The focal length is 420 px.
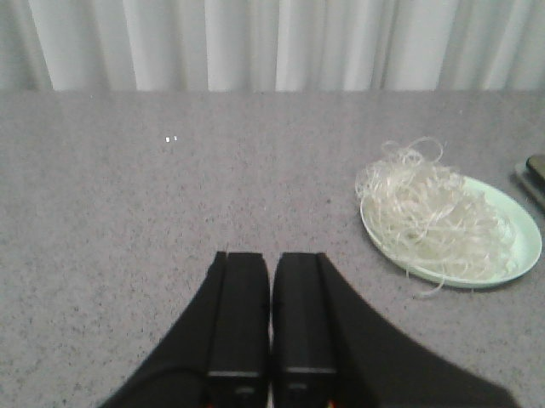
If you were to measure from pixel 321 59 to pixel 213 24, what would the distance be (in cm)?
20.5

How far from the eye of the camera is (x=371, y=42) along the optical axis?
0.74m

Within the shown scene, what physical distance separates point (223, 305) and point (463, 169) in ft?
1.81

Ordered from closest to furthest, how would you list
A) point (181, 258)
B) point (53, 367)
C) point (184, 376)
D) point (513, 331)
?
point (184, 376)
point (53, 367)
point (513, 331)
point (181, 258)

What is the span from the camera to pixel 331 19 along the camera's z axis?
0.73 meters

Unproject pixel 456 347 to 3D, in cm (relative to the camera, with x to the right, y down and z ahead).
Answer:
(15.5, 13.7, 35.4)

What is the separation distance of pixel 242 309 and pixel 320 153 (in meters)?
0.52

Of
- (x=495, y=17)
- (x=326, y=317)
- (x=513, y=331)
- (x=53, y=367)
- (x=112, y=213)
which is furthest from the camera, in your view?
(x=495, y=17)

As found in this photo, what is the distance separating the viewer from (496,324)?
372 millimetres

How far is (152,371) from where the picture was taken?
0.07 m

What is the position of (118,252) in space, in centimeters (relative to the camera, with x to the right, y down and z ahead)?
(-16.2, 7.1, 44.1)

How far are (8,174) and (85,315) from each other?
0.28 metres

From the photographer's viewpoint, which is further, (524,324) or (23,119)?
(23,119)

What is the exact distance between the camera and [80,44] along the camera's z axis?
2.435 ft

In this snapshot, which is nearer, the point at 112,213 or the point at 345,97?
the point at 112,213

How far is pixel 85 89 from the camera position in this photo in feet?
2.57

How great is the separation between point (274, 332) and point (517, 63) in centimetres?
86.8

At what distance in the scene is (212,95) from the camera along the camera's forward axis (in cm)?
76.5

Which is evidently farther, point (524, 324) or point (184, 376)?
point (524, 324)

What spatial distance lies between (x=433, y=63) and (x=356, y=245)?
46.9 cm

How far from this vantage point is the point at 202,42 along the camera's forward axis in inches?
29.16

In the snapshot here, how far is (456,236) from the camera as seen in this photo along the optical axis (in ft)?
1.28

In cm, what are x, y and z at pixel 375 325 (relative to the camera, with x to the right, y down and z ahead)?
(1.9, 2.7, 8.0)
